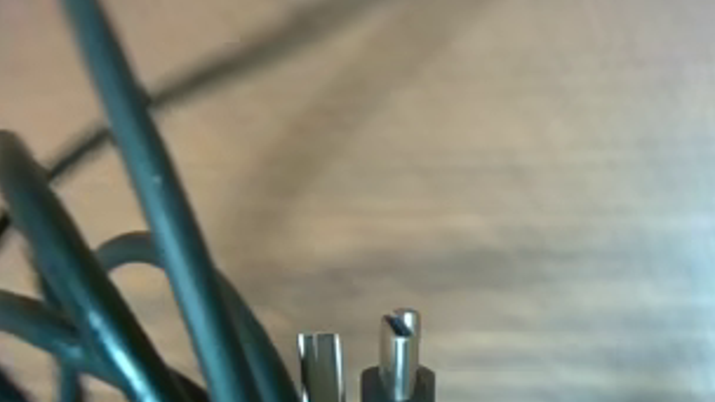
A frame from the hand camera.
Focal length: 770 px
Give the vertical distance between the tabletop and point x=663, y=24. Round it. It's 0.00 m up.
